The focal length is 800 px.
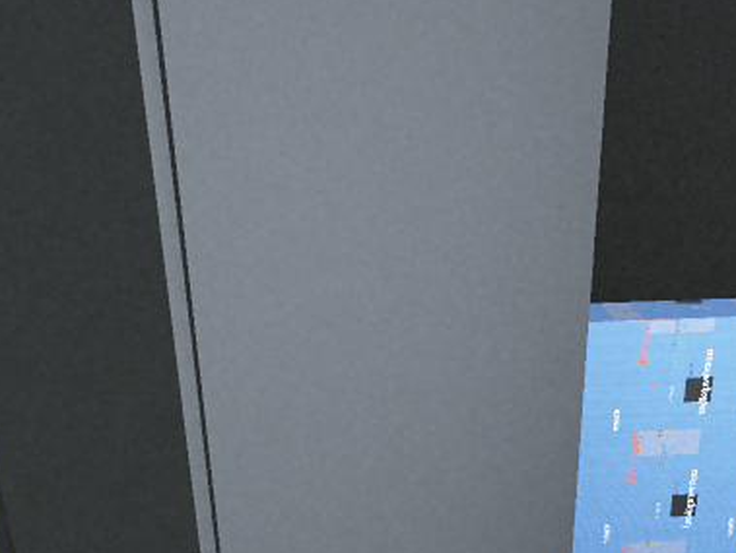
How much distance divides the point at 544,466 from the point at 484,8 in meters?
0.333

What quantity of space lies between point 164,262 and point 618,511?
627 mm

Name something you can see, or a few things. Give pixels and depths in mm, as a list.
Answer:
- box (672,441): 764 mm

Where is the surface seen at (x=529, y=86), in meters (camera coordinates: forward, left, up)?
(0.479, -0.096, 0.112)

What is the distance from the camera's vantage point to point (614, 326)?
72.8 centimetres

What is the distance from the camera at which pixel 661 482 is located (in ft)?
2.548

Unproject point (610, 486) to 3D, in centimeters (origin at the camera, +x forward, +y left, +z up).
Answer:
(77.7, -24.2, -20.9)

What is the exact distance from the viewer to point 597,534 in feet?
2.600

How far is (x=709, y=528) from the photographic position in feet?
2.605

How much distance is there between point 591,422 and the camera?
756 mm

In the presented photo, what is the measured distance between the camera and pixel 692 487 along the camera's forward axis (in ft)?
2.558

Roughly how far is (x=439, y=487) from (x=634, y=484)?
375mm

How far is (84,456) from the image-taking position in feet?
1.331

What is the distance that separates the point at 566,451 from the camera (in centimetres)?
61.3

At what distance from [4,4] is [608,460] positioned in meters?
0.645
